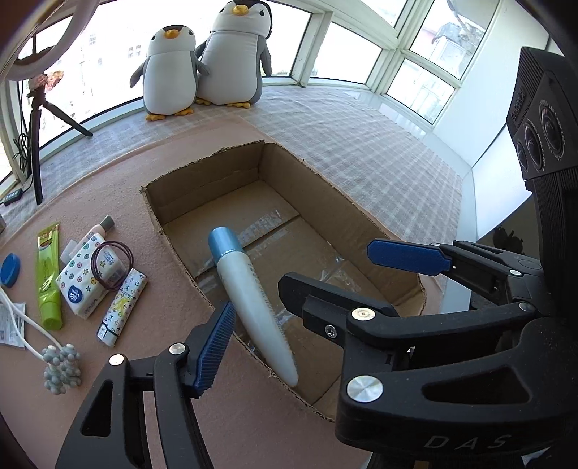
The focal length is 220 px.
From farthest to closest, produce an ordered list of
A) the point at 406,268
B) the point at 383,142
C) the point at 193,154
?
the point at 383,142 > the point at 193,154 > the point at 406,268

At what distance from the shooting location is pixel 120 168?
254mm

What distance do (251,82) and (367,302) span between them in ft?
1.730

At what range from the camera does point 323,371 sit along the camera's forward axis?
0.604 feet

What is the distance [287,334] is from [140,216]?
0.217 m

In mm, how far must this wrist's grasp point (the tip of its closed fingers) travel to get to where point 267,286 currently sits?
92

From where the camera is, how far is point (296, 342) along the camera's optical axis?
19.4cm

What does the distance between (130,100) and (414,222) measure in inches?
26.81

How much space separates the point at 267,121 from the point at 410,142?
0.544 meters

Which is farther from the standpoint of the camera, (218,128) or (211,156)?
(218,128)

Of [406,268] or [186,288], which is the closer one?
[406,268]

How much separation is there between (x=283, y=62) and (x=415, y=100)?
3.055 ft

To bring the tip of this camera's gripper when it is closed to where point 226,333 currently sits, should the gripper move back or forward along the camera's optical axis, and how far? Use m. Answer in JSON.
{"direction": "back", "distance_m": 0.032}

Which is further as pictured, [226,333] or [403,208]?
[403,208]

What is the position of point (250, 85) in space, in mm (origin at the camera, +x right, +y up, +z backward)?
(-93, 368, -406)

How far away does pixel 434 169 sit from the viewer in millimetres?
584

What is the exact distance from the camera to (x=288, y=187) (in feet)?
0.905

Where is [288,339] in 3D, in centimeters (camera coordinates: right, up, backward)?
(-0.2, -8.7, -19.4)

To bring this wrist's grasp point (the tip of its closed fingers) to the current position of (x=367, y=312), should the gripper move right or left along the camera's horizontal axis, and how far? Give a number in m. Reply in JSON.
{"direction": "right", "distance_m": 0.024}

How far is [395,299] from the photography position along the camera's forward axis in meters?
0.236

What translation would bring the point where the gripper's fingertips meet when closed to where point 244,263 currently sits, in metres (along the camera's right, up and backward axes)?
(-0.038, 0.021, -0.049)

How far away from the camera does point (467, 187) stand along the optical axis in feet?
2.147

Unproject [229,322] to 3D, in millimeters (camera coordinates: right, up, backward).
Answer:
(-31, -38, -104)

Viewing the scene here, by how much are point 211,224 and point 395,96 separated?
145.8cm

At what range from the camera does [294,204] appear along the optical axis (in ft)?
0.920

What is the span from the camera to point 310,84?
0.714m

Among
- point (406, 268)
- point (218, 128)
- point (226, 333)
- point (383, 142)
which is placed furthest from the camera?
point (383, 142)
